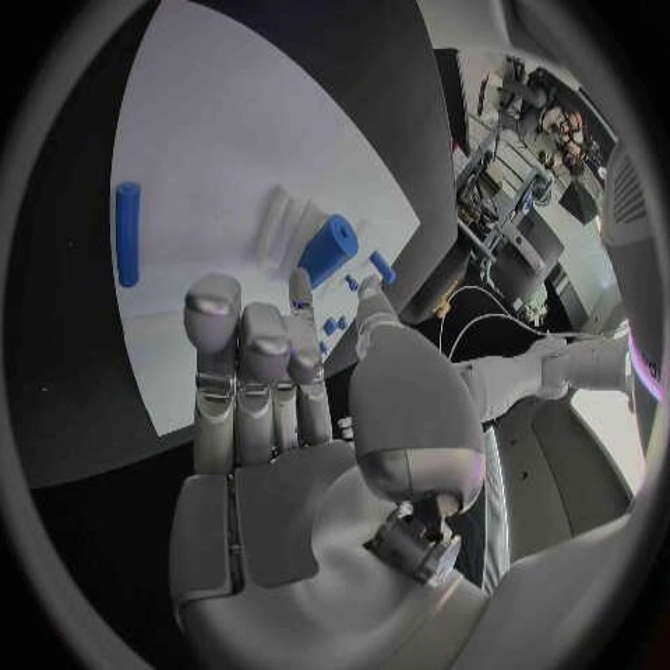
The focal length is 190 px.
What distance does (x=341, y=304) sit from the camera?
0.319 m

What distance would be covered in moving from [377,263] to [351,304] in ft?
0.342

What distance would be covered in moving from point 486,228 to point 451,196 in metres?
1.736

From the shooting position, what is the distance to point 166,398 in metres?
0.182

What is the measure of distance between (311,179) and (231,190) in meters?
0.065

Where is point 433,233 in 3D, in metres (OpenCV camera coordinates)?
(0.243, -0.190, 0.380)

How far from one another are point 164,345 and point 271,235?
0.442 feet

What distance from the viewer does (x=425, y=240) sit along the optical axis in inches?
14.90

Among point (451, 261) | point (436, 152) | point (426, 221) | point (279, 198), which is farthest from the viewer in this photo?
point (451, 261)

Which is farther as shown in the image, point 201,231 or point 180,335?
point 180,335

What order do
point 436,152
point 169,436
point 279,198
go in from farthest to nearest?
point 169,436
point 436,152
point 279,198

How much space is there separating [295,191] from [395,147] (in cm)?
12.0

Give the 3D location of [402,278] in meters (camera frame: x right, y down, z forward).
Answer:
(0.186, -0.115, 0.453)

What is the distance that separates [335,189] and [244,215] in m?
0.084

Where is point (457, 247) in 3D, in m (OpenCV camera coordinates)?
(0.905, -0.494, 1.106)

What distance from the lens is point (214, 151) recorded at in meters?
0.078

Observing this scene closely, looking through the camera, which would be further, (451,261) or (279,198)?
(451,261)

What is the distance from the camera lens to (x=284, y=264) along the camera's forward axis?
0.585 feet

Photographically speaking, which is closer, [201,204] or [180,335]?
[201,204]

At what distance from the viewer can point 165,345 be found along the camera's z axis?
0.140 metres

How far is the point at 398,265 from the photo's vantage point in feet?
1.239

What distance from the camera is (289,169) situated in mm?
117

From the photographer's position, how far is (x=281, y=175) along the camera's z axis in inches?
4.58
